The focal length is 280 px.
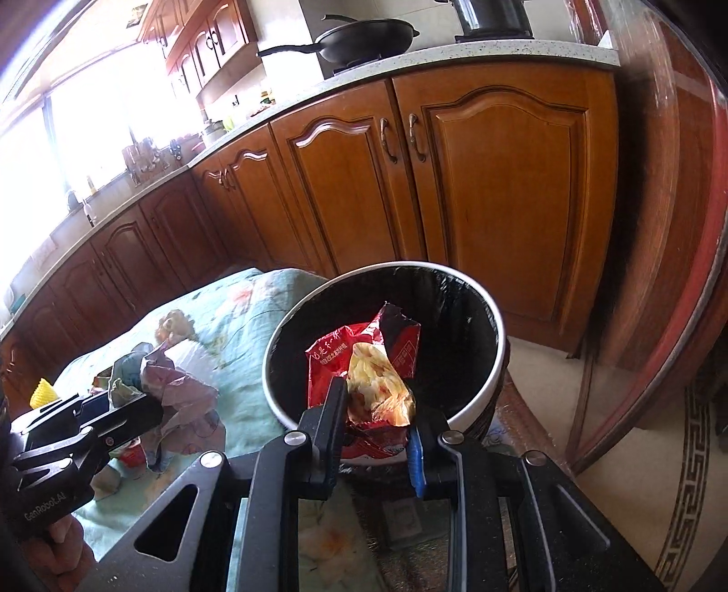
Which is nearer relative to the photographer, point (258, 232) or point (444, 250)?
point (444, 250)

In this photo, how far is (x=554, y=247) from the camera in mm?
501

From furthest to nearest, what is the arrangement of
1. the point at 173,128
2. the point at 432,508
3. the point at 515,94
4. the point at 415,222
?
the point at 173,128 → the point at 415,222 → the point at 515,94 → the point at 432,508

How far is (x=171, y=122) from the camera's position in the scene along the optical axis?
1367 millimetres

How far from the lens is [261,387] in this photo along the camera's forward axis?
0.236m

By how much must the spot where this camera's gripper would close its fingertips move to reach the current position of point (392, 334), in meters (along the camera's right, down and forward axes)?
(0.010, -0.026, 0.004)

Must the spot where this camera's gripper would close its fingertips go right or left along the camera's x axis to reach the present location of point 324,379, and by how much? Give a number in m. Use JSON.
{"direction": "left", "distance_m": 0.023}

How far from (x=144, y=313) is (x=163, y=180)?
76.1cm

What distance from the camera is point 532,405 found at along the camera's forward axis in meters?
0.611

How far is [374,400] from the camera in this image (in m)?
0.100

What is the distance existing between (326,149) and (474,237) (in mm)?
458

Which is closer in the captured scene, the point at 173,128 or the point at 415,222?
the point at 415,222

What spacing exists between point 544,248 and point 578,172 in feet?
0.637

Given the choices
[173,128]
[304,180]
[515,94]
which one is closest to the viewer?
[515,94]

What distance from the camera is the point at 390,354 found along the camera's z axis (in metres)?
0.125

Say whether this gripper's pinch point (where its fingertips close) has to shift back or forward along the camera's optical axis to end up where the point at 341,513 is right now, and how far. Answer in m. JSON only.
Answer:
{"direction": "forward", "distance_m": 0.055}

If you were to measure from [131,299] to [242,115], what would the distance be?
1.199 metres

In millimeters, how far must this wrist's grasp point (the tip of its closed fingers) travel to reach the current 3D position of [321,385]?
24

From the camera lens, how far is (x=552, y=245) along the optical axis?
19.79 inches

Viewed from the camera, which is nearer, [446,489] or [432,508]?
[446,489]

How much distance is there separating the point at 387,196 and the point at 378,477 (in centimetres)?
64.7

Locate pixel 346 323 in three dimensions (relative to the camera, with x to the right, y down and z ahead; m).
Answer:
(-0.026, 0.012, 0.313)

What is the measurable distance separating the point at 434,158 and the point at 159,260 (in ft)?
4.946

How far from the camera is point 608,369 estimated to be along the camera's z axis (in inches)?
18.77

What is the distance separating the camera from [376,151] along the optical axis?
0.600 meters

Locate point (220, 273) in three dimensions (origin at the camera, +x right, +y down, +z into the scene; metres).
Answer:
(-0.930, -0.246, 1.569)

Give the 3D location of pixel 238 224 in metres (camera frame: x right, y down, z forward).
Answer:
(-0.661, -0.444, 1.258)
